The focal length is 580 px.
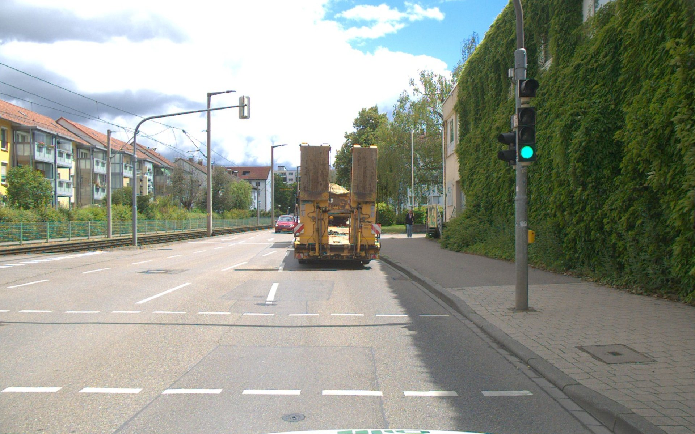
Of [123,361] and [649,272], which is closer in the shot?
[123,361]

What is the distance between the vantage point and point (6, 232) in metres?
32.3

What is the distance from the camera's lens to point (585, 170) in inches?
492

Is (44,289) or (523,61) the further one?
(44,289)

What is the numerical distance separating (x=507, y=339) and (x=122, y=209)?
4652 centimetres

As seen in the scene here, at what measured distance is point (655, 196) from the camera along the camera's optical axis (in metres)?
10.4

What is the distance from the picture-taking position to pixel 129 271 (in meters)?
16.5

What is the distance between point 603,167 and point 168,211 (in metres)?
53.9

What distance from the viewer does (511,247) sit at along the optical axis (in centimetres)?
1798

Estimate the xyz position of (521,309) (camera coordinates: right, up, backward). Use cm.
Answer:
(265, -144, -919)

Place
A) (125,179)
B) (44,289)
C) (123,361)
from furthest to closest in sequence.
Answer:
(125,179) > (44,289) > (123,361)

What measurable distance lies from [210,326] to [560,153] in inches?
360

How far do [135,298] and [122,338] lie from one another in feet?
12.8

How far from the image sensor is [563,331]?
299 inches

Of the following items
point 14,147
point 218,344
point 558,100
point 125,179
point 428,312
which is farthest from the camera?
point 125,179

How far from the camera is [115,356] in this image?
661 cm

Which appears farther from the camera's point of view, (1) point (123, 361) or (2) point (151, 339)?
(2) point (151, 339)

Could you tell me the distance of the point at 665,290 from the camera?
9.75 metres

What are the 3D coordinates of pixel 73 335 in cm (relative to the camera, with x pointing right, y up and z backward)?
(-361, -151, -754)

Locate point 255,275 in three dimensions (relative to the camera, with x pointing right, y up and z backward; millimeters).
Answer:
(-2605, -1578, -15515)

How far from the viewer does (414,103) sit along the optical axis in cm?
4832

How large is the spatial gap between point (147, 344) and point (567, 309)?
622 cm

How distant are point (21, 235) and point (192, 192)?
38.3 m
